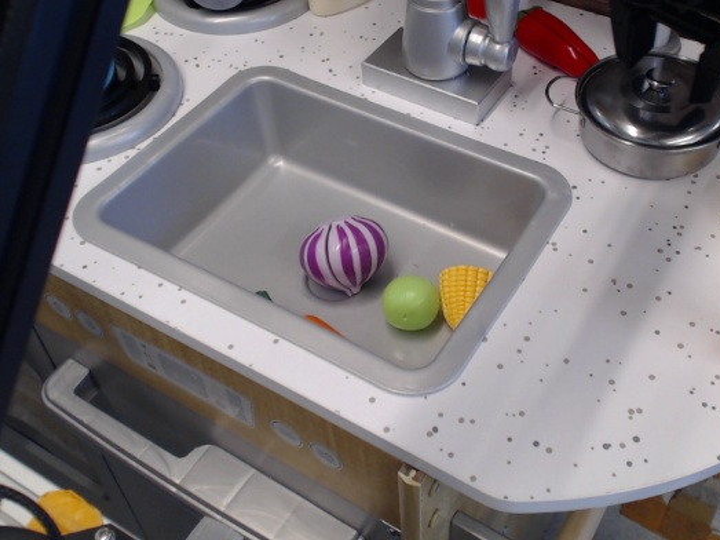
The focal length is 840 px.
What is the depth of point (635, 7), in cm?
48.1
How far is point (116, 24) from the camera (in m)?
0.164
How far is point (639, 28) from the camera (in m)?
0.500
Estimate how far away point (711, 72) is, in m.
0.464
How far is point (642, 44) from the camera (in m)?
0.516
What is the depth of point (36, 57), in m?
0.154
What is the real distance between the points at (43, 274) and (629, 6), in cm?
37.9
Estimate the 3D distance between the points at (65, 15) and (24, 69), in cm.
1.2
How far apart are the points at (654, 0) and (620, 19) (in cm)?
2.2
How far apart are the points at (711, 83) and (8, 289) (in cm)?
39.2
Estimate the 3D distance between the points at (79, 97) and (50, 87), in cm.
0.7
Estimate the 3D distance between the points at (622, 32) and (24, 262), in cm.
39.4
